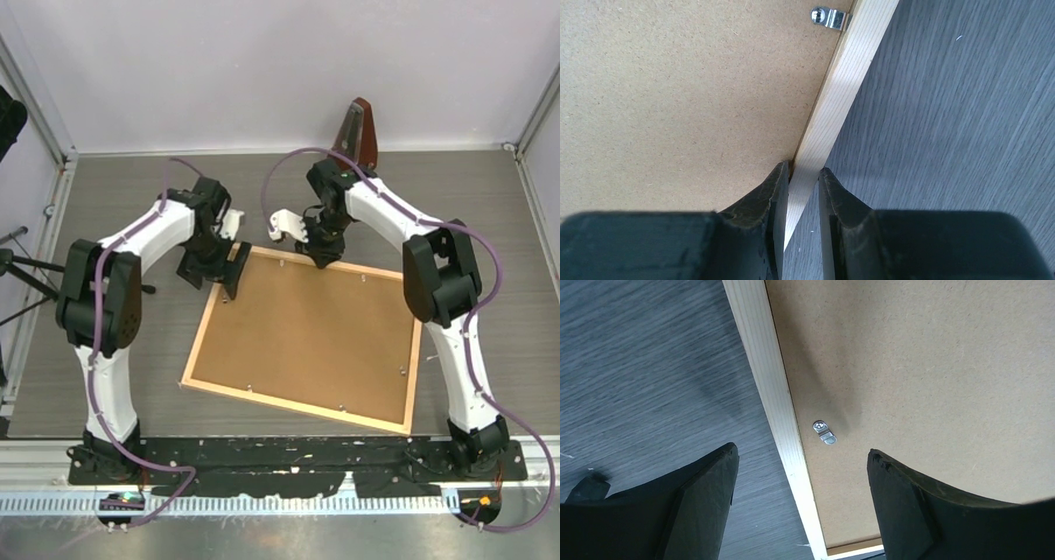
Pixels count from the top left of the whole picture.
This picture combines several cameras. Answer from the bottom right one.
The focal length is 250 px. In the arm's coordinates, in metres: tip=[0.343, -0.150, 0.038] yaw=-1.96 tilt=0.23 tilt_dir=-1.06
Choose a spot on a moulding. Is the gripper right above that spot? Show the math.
Moulding: pixel (781, 408)
Where the gripper would land: (799, 435)
Error right in the picture: about -0.009 m
Error up in the picture: about 0.023 m
Picture right, in the arm's axes = (cos(yaw), sin(yaw)) = (cos(-1.96), sin(-1.96)) = (-0.379, -0.925)
Picture up, in the arm's axes = (-sin(yaw), cos(yaw)) = (0.925, -0.379)
Move = error right * picture right + error up * picture up = -0.009 * (-0.379, -0.925) + 0.023 * (0.925, -0.379) = (0.025, 0.000) m
New position = tip + move = (0.343, -0.150) + (0.025, 0.000) = (0.368, -0.150) m
Length of the move = sqrt(0.025^2 + 0.000^2) = 0.025 m
Lined up (within 0.02 m)? 0.025 >= 0.02, so no
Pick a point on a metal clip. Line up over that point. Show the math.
Metal clip: pixel (825, 432)
Where the gripper would land: (799, 435)
Error right in the picture: about 0.020 m
Error up in the picture: about -0.008 m
Picture right, in the arm's axes = (cos(yaw), sin(yaw)) = (cos(-1.96), sin(-1.96)) = (-0.379, -0.925)
Picture up, in the arm's axes = (-sin(yaw), cos(yaw)) = (0.925, -0.379)
Move = error right * picture right + error up * picture up = 0.020 * (-0.379, -0.925) + (-0.008) * (0.925, -0.379) = (-0.015, -0.015) m
New position = tip + move = (0.343, -0.150) + (-0.015, -0.015) = (0.328, -0.165) m
Length of the move = sqrt((-0.015)^2 + (-0.015)^2) = 0.021 m
Lined up before the move (within 0.02 m)? 0.021 >= 0.02, so no
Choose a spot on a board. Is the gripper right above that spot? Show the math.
Board: pixel (922, 367)
Where the gripper would land: (799, 435)
Error right in the picture: about 0.076 m
Error up in the picture: about 0.039 m
Picture right, in the arm's axes = (cos(yaw), sin(yaw)) = (cos(-1.96), sin(-1.96)) = (-0.379, -0.925)
Picture up, in the arm's axes = (-sin(yaw), cos(yaw)) = (0.925, -0.379)
Move = error right * picture right + error up * picture up = 0.076 * (-0.379, -0.925) + 0.039 * (0.925, -0.379) = (0.007, -0.085) m
New position = tip + move = (0.343, -0.150) + (0.007, -0.085) = (0.350, -0.235) m
Length of the move = sqrt(0.007^2 + (-0.085)^2) = 0.085 m
Lined up (within 0.02 m)? 0.085 >= 0.02, so no
